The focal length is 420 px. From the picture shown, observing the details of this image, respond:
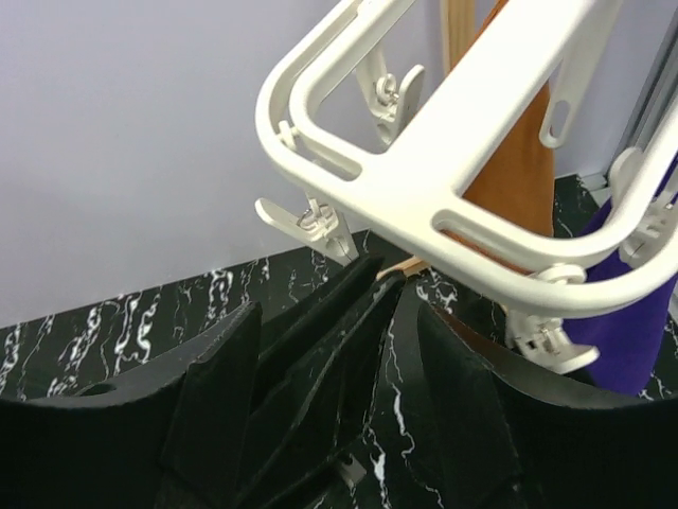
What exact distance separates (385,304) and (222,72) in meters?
0.357

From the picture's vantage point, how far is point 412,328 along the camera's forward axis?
567 mm

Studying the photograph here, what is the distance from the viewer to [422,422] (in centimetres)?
50.1

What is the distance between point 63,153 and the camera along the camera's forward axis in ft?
1.519

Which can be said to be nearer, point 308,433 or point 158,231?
point 308,433

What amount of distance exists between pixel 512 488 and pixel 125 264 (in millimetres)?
691

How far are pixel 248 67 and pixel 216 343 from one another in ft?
1.269

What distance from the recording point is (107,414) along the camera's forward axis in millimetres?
54

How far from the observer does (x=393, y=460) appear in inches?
19.14

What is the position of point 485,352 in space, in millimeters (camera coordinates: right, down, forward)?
(33, 22, 96)

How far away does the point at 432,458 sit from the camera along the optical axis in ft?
1.567

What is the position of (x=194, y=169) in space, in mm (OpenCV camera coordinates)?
(-185, -112, 515)

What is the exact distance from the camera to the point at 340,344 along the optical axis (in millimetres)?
156

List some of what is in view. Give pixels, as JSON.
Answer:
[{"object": "purple cloth", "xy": [636, 339]}, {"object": "orange cloth", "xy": [519, 171]}]

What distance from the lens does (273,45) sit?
40.5 cm

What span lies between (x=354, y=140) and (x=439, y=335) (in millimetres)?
437

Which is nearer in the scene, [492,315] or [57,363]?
[492,315]
